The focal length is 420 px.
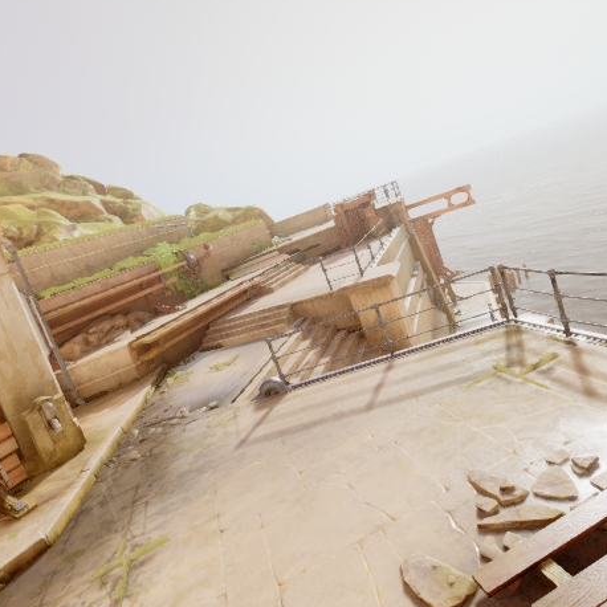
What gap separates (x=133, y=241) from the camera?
55.3 ft

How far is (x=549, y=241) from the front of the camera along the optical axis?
131ft

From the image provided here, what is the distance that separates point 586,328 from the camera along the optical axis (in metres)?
22.6

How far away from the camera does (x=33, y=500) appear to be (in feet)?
22.6

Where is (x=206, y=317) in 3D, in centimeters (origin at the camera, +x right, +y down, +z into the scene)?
(-321, 39, 1391)

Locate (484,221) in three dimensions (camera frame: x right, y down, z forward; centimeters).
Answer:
(2633, -1218, 6175)

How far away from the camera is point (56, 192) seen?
83.1 feet

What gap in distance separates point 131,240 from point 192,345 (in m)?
6.26

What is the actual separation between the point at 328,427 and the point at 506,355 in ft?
9.17

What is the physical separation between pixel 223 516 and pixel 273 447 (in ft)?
4.11

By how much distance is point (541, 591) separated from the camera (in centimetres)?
318

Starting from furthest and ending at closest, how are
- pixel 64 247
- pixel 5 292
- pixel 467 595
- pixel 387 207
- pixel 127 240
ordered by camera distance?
pixel 387 207, pixel 127 240, pixel 64 247, pixel 5 292, pixel 467 595

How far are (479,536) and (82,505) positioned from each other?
222 inches

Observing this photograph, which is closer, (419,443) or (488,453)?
(488,453)

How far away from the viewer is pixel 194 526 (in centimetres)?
520

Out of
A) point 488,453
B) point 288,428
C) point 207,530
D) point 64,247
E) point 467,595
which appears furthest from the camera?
point 64,247

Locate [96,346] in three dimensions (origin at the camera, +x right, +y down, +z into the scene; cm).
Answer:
(-628, 124, 1286)

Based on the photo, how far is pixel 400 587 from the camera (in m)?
3.58

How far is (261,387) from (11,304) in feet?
16.1

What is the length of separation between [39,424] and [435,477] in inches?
269

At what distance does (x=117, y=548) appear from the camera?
533 cm

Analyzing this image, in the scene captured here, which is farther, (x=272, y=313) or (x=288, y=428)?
(x=272, y=313)

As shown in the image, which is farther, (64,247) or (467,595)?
(64,247)
